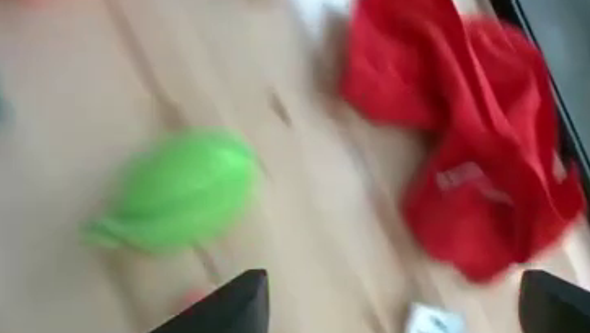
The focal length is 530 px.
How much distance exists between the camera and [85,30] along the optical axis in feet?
0.93

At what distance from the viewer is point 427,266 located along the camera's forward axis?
35.4 cm

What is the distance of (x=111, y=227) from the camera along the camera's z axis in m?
0.23

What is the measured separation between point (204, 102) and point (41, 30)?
8.3cm

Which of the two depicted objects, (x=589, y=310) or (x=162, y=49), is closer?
(x=589, y=310)

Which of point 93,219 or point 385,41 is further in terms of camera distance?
point 385,41

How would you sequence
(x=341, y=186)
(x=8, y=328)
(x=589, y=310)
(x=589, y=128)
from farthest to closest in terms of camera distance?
1. (x=589, y=128)
2. (x=341, y=186)
3. (x=8, y=328)
4. (x=589, y=310)

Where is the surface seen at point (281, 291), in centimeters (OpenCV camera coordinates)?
(-0.7, 6.9, 29.1)

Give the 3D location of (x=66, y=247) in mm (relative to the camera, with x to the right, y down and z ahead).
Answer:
(-100, 36, 246)

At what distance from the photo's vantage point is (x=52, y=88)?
0.27 m

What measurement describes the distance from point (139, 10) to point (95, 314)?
6.29 inches

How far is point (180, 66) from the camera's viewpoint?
0.30m

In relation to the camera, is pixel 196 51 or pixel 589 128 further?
pixel 589 128

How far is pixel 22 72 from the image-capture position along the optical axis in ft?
0.86

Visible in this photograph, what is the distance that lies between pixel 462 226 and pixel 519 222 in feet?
0.15

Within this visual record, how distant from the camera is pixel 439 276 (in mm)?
357

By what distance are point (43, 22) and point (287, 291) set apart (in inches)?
7.10

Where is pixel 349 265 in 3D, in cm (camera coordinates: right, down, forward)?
(3.4, 6.0, 32.0)

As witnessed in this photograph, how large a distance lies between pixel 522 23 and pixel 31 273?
45.6cm

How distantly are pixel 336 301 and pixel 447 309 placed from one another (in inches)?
3.73

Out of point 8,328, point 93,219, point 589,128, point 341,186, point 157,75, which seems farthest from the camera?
point 589,128

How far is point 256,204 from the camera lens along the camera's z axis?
30.1 cm

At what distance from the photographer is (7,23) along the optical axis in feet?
0.87
